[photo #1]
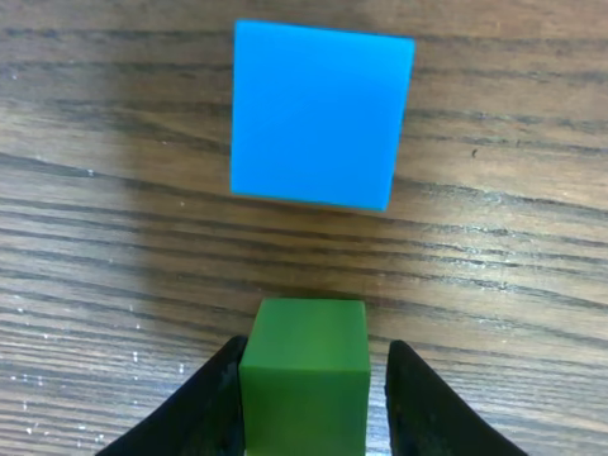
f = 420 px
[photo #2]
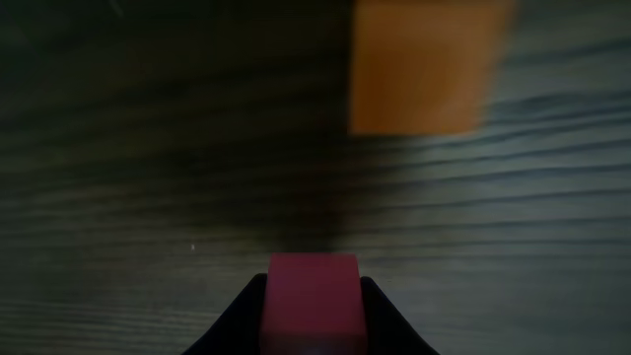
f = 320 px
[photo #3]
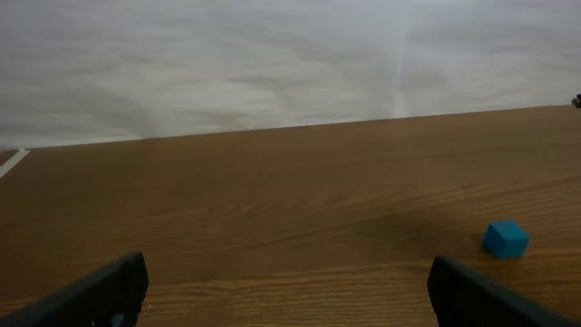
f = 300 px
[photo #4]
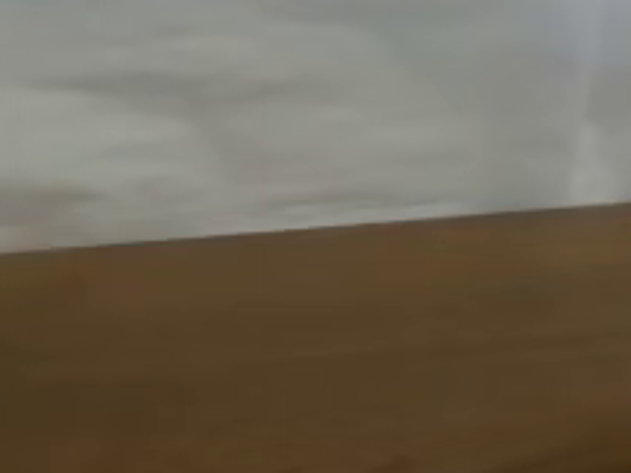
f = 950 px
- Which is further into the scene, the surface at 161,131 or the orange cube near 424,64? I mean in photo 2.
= surface at 161,131
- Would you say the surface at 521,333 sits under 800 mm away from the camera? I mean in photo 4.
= Yes.
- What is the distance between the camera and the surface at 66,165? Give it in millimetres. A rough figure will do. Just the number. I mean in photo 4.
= 602
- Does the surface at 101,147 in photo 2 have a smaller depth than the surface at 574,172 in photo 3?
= Yes.
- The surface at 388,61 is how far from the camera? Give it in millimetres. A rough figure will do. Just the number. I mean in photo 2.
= 61
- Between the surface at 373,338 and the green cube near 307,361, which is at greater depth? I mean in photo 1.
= surface at 373,338
